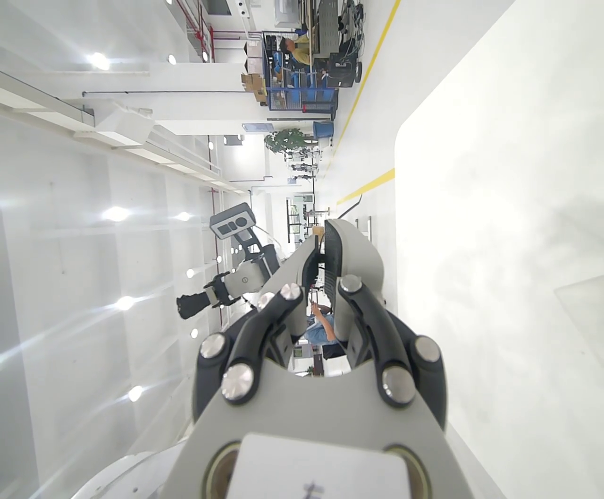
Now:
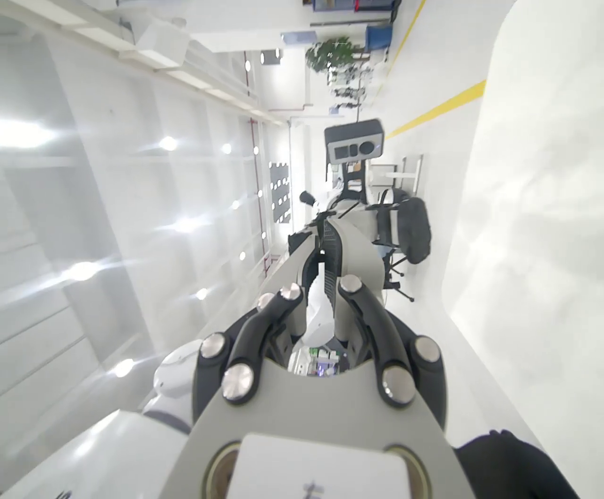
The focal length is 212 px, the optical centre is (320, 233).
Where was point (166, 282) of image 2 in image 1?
[85, 383]
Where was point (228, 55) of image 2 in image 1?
[192, 137]
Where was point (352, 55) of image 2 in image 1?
[304, 141]
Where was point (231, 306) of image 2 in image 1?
[175, 404]
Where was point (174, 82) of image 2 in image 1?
[133, 158]
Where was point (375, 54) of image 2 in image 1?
[322, 141]
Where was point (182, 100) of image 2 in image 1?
[139, 174]
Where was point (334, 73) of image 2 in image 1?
[290, 153]
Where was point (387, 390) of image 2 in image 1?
on the gripper
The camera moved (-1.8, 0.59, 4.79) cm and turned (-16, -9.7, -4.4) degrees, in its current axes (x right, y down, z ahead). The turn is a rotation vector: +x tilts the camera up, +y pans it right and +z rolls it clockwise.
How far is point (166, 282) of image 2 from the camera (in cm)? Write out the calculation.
Match in image 1: (85, 383)
Lens distortion: small
Without the rotation = (85, 383) rotated by (16, 9.7, 4.4) degrees = (167, 281)
Shift in x = 167 - 166 = 1 px, too small to triangulate
Depth by eye ≈ 436.3 cm
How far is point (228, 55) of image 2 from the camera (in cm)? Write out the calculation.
Match in image 1: (192, 137)
Lens distortion: small
Without the rotation = (192, 137) rotated by (16, 9.7, 4.4) degrees = (229, 56)
Shift in x = 229 - 228 = 1 px, too small to triangulate
Depth by eye ≈ 601.9 cm
